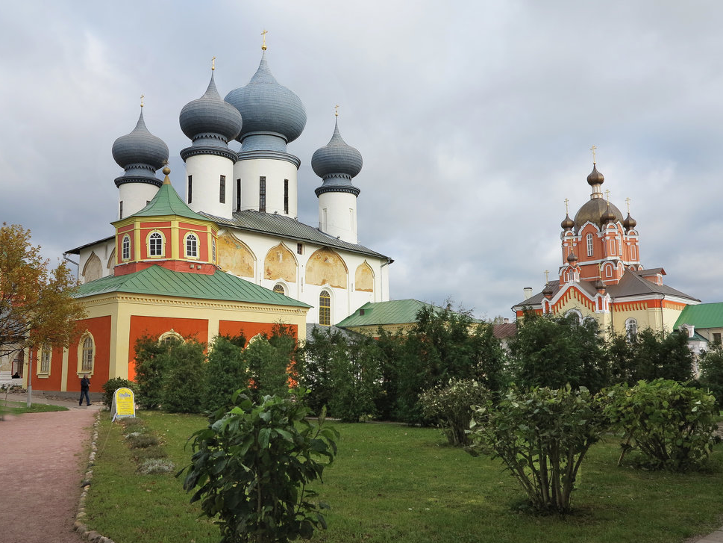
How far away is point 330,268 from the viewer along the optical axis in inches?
1368

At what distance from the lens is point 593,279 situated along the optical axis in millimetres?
46907

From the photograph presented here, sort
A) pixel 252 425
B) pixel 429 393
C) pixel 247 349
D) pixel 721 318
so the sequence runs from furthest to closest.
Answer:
pixel 721 318 > pixel 247 349 > pixel 429 393 > pixel 252 425

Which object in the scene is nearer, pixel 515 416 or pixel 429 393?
pixel 515 416

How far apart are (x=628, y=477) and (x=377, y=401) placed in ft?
29.4

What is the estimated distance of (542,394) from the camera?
5.61 meters

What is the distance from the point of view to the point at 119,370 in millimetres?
20895

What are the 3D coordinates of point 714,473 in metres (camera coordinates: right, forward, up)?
(4.41, 7.50, -2.52)

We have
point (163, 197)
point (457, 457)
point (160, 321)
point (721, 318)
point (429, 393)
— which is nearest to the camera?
point (457, 457)

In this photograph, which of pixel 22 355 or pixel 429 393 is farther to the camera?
pixel 22 355

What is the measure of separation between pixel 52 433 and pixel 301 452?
10.2 metres

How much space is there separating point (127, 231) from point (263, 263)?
732 cm

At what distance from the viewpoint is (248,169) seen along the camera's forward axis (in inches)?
1406

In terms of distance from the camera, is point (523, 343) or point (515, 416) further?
point (523, 343)

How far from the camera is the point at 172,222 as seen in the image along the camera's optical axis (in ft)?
82.3

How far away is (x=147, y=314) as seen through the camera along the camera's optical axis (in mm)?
21796

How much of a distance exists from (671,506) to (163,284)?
20.2 meters

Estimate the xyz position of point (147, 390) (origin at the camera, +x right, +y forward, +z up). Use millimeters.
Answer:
(-6031, 17020, -3341)

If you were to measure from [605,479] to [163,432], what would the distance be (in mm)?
8288

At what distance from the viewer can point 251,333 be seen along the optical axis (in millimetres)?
24431

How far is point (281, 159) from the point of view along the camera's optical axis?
36.1m

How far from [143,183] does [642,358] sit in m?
28.7

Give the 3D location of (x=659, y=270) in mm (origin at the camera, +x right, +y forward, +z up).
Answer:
(24467, 49438, 59)
